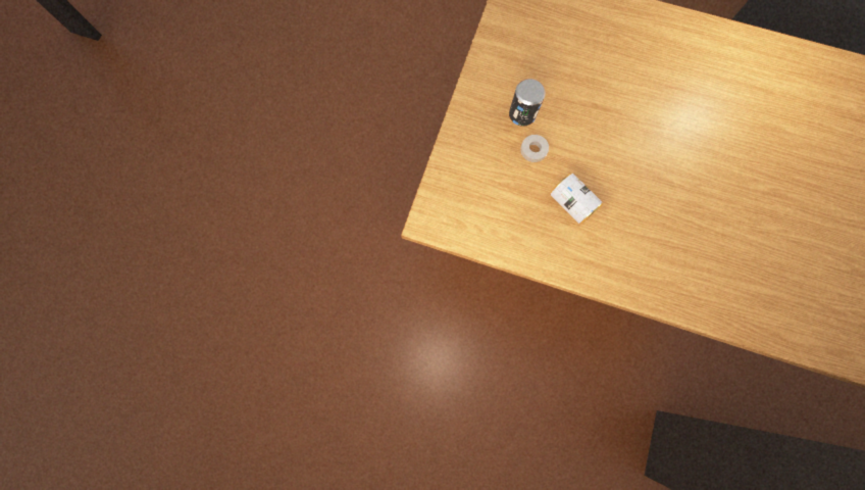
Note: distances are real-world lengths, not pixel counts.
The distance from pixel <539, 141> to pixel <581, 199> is 20.6 cm.
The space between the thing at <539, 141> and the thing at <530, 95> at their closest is 3.6 cm.
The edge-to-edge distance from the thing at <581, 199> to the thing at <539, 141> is 8.1 cm.
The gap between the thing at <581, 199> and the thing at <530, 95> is 18.1 cm.
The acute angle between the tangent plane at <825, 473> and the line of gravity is 0 degrees.
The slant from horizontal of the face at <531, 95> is 0 degrees.
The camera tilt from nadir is 15 degrees.
